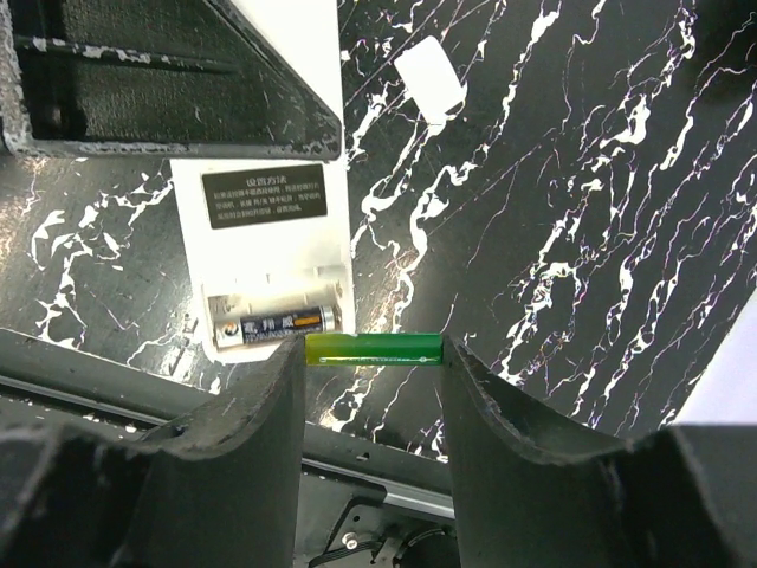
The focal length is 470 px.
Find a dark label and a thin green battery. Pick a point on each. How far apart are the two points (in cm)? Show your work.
Dark label: at (263, 197), depth ≈ 14.4 cm
Thin green battery: at (375, 348), depth ≈ 14.4 cm
Difference in the image plane ≈ 5.9 cm
Depth difference = 14.4 - 14.4 = 0.0 cm
Straight-line distance = sqrt(difference in the image plane^2 + depth difference^2) = sqrt(5.9^2 + 0.0^2) = 5.9 cm
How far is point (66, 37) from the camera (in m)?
0.106
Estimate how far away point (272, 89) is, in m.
0.130
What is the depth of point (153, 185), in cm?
29.3
